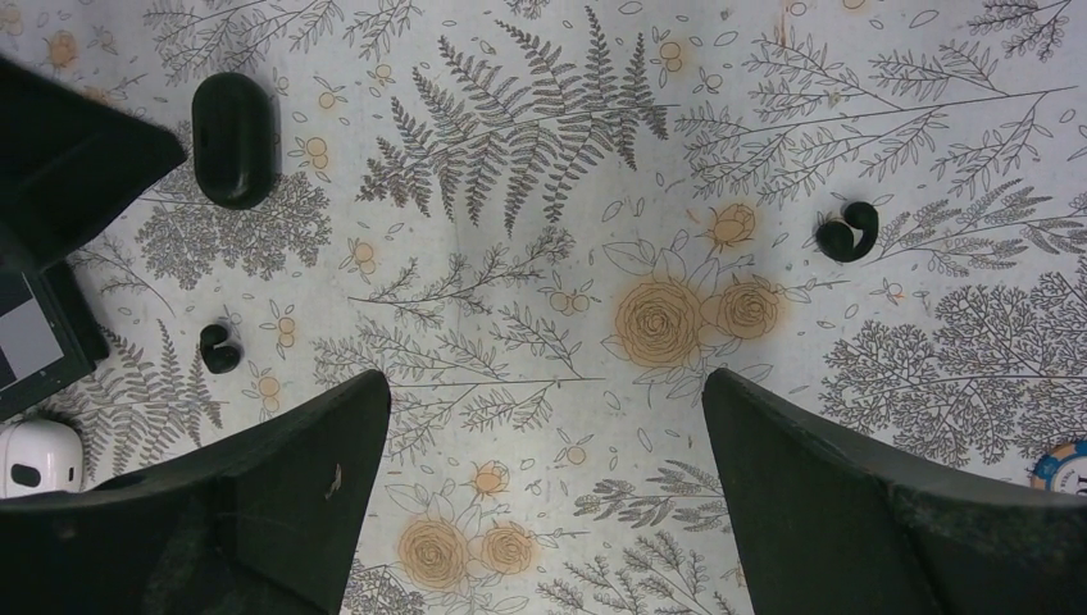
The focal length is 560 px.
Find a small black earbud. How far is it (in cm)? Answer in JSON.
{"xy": [840, 249], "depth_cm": 24.0}
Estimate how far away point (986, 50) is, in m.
0.228
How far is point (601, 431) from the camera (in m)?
0.274
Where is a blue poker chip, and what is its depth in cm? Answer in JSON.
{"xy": [1058, 474], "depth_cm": 23.8}
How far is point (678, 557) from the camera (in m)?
0.273
